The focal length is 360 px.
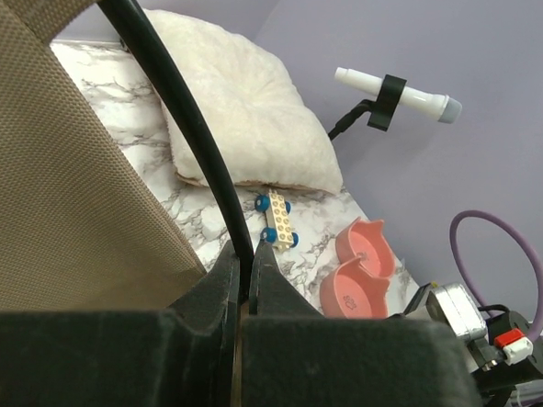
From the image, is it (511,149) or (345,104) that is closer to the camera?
(511,149)

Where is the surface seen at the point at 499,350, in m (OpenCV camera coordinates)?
(0.164, 0.106, 0.258)

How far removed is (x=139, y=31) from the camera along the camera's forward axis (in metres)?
0.074

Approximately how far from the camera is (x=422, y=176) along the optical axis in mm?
780

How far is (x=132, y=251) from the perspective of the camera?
122mm

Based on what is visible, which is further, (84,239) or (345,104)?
(345,104)

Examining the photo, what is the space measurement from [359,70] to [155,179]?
52.1 centimetres

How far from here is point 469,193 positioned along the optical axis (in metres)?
0.734

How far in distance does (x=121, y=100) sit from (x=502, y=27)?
663 millimetres

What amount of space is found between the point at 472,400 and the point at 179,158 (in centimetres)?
49.4

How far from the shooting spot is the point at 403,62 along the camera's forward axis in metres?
0.740

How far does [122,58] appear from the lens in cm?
63.4

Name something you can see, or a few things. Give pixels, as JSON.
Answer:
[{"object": "black pole", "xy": [190, 137]}]

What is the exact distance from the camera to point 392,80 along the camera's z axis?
0.650 meters

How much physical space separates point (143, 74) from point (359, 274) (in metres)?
0.531

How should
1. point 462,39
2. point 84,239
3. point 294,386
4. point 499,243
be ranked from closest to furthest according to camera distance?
1. point 294,386
2. point 84,239
3. point 462,39
4. point 499,243

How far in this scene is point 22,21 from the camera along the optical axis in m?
0.075

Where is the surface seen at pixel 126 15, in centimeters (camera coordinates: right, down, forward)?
(-2.9, -3.8, 7.2)
